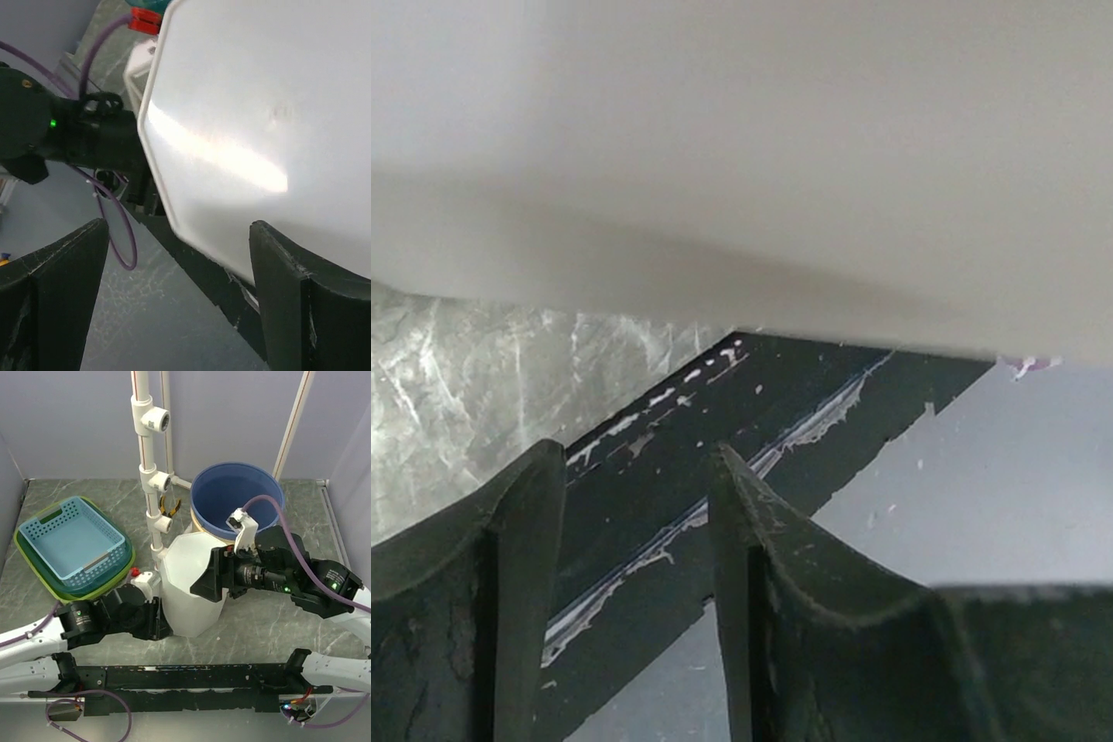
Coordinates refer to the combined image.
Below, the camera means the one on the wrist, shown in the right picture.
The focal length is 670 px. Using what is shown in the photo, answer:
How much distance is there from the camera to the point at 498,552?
3.32 inches

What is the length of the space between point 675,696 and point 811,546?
28.3 centimetres

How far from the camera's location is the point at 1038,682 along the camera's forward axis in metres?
0.032

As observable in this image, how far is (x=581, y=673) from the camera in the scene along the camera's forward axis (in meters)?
0.291

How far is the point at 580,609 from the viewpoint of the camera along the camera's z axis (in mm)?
285

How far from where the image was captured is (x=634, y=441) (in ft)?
0.951

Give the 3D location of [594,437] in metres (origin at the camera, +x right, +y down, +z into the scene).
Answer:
(-0.063, 0.029, 0.278)

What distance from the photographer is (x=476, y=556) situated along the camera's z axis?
0.080 m

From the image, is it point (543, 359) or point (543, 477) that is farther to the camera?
point (543, 359)

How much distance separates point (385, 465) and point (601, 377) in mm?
90

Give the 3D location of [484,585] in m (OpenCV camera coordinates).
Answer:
(-0.031, 0.026, 0.078)

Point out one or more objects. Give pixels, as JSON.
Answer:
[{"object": "white wall", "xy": [703, 141]}]

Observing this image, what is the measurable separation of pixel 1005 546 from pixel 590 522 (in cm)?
35.6

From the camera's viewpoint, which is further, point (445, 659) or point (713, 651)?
point (713, 651)

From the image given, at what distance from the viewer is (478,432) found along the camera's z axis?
245 mm

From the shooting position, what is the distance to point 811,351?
0.347 m

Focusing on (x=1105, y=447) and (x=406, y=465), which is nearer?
(x=406, y=465)
